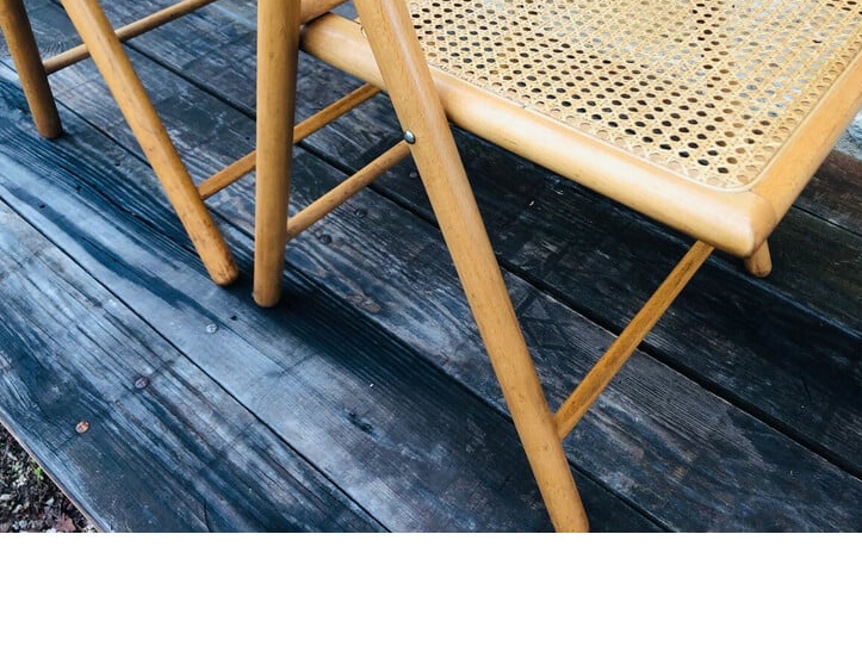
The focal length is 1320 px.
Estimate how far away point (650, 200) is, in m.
1.025
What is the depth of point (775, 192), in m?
1.019
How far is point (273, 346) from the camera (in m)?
1.431
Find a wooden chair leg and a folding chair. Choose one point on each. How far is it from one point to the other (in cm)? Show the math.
Wooden chair leg: at (435, 155), depth ≈ 109.6 cm
Folding chair: at (584, 76), depth ≈ 114.4 cm
Gap in the image plane ≈ 14.5 cm
Depth gap = 114.4 − 109.6 = 4.8 cm
Distance = √(gap in the image plane² + depth gap²) = √(14.5² + 4.8²) = 15.3 cm
